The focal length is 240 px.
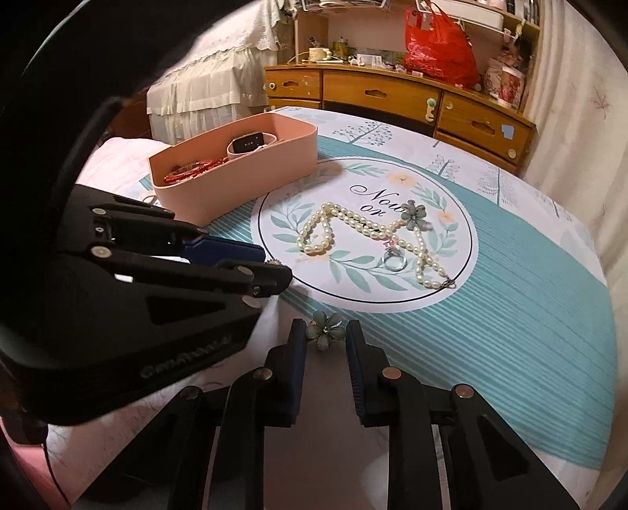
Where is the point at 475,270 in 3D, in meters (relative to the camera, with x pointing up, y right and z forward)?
(-0.001, 0.118, 0.162)

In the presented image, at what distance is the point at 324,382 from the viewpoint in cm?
11.8

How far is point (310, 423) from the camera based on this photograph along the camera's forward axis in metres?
0.104

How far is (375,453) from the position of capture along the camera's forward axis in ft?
0.304

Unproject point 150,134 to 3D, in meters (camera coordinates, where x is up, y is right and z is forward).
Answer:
(1.596, -2.065, 1.969)

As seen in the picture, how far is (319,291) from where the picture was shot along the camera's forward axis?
0.153m

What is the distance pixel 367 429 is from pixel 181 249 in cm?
13.2

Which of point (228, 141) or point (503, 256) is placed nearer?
point (503, 256)

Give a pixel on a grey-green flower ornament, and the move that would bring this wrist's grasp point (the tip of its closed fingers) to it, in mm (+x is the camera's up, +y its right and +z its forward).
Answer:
[327, 333], offset (1, 1, 0)

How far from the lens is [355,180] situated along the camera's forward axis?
23.4 centimetres

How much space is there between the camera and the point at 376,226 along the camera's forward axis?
0.184 metres

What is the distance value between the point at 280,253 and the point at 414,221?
11.2 cm

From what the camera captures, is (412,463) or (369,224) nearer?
(412,463)

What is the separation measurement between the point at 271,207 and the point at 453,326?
0.174 meters

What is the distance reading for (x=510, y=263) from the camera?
167mm

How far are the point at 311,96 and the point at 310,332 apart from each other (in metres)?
1.095

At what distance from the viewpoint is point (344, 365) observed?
0.124 m

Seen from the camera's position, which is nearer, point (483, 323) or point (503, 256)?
point (483, 323)
